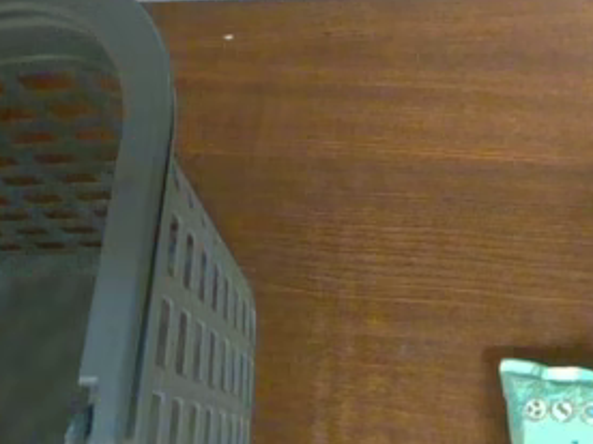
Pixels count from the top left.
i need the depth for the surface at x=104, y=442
around 7.8 inches

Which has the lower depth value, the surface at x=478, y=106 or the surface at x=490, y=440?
the surface at x=490, y=440

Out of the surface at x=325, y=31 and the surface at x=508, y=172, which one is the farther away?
the surface at x=325, y=31

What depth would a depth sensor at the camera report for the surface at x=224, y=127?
around 22.1 inches

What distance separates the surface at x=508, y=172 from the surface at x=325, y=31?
around 7.6 inches

